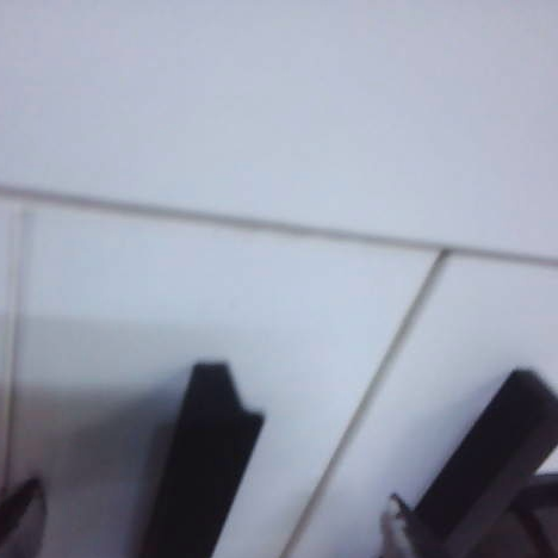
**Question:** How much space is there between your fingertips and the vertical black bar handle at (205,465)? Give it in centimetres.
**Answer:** It's 0.8 centimetres.

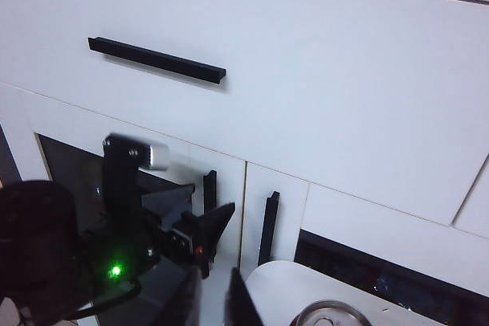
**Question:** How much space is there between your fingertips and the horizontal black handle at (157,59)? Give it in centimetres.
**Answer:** It's 28.7 centimetres.

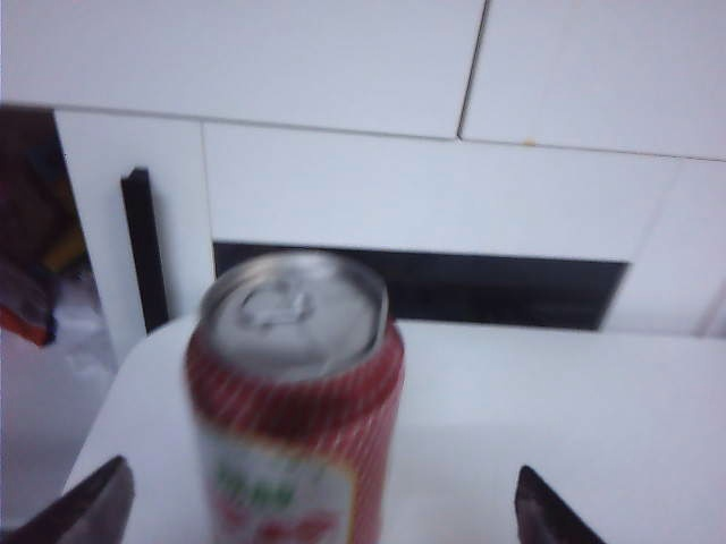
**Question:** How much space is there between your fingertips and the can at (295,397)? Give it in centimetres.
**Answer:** It's 3.8 centimetres.

